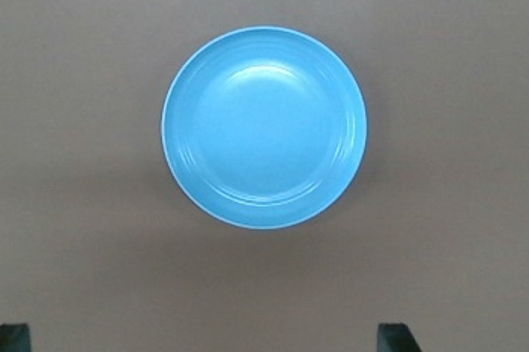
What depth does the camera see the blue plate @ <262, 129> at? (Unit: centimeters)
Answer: 58.3 cm.
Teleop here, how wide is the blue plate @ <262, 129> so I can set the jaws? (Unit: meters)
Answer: Somewhere near 0.195 m.
